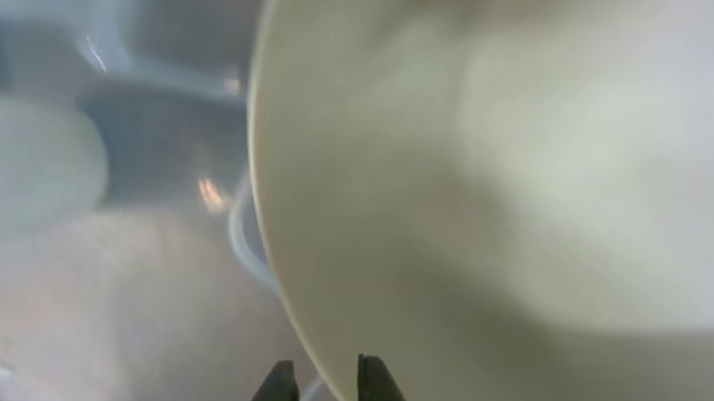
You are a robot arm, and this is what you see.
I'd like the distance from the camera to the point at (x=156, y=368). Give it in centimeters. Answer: 25.9 cm
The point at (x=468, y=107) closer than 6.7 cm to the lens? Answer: no
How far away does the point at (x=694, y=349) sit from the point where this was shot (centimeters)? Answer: 14.4 cm
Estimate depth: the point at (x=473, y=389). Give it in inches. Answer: 5.4 in
